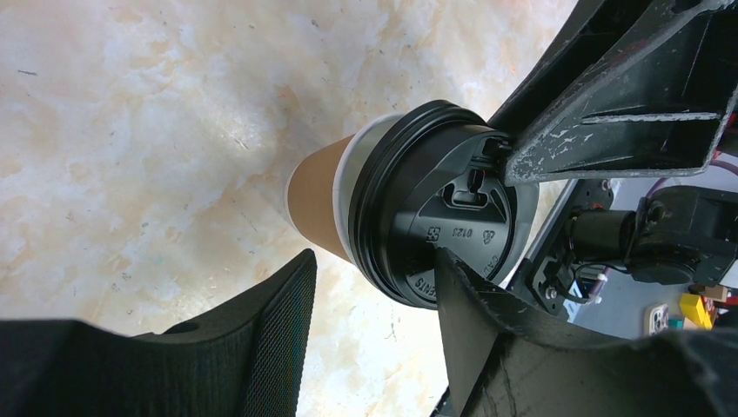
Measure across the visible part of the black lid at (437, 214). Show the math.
Actual span ≈ 7.5 cm
Opposite edges: (380, 288), (501, 135)
Apparent span = √((501 - 380)² + (288 - 135)²) = 195 px
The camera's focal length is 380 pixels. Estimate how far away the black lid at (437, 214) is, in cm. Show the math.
Distance from the camera = focal length · actual span / apparent span = 380 · 7.5 / 195 = 14.6 cm
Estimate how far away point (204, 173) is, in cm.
21.7
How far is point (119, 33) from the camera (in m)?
0.19
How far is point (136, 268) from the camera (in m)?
0.20
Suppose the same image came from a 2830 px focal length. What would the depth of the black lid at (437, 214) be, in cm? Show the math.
Distance from the camera = focal length · actual span / apparent span = 2830 · 7.5 / 195 = 108.8 cm
